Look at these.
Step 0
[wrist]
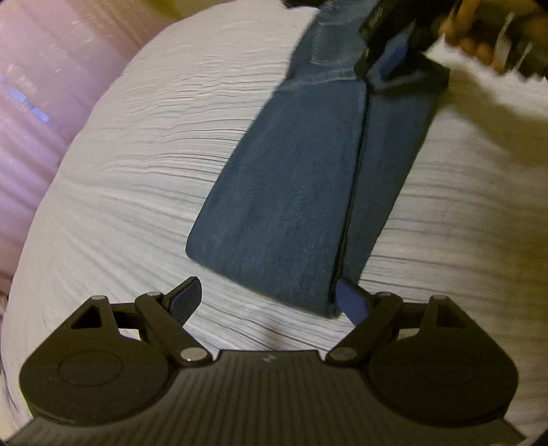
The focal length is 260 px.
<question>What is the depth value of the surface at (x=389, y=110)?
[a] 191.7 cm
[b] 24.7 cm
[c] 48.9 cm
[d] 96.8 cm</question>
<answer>[b] 24.7 cm</answer>
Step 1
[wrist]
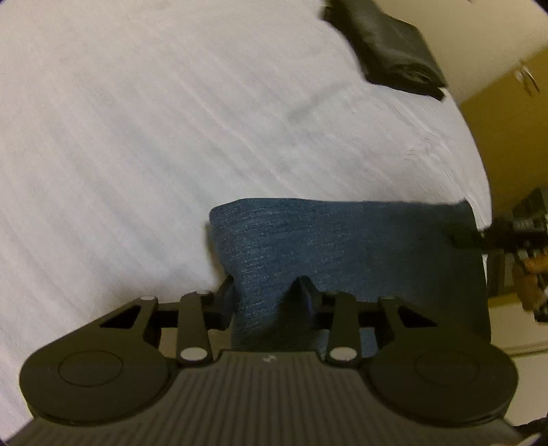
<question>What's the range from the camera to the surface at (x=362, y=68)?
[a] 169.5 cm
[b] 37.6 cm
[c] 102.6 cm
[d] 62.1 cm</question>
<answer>[b] 37.6 cm</answer>
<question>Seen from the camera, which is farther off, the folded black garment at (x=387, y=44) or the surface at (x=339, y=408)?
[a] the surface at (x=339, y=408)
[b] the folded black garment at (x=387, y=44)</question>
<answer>[b] the folded black garment at (x=387, y=44)</answer>
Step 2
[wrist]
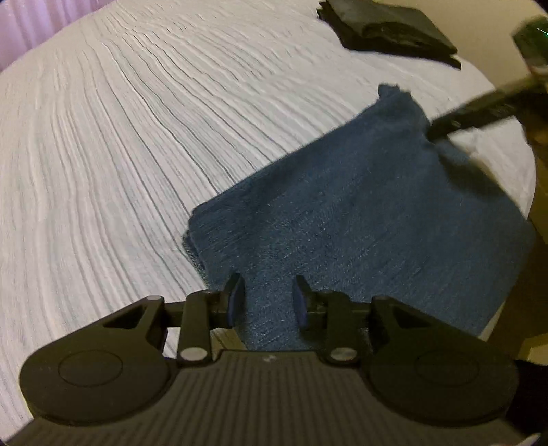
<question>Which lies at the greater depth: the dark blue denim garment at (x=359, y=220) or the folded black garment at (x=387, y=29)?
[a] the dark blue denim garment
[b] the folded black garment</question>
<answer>[b] the folded black garment</answer>
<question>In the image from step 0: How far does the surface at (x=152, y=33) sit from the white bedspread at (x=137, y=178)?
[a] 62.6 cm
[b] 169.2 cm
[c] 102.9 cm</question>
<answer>[b] 169.2 cm</answer>
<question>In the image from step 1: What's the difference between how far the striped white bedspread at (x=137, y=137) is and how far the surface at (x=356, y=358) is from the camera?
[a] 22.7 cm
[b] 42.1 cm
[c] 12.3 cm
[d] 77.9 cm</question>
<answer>[c] 12.3 cm</answer>
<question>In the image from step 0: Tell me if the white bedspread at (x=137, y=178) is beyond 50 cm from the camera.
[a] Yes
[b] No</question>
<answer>[b] No</answer>
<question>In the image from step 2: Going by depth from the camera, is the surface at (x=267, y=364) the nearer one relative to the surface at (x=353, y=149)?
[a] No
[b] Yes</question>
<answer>[b] Yes</answer>
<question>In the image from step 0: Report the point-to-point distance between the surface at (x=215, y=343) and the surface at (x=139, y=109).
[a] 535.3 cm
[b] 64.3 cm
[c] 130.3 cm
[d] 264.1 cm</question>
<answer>[b] 64.3 cm</answer>
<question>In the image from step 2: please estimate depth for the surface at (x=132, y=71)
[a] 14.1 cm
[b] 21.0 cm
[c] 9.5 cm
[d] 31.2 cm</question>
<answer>[d] 31.2 cm</answer>
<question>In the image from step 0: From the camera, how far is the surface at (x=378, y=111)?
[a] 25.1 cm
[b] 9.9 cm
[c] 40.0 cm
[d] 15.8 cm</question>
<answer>[a] 25.1 cm</answer>
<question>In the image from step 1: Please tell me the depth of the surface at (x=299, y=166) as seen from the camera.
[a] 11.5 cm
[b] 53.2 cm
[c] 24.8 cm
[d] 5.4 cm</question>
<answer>[c] 24.8 cm</answer>
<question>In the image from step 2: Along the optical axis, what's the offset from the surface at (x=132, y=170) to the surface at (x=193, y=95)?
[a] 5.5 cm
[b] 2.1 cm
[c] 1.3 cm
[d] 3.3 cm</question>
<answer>[a] 5.5 cm</answer>
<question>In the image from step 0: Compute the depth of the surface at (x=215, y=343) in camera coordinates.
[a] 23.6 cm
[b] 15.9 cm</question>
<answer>[a] 23.6 cm</answer>
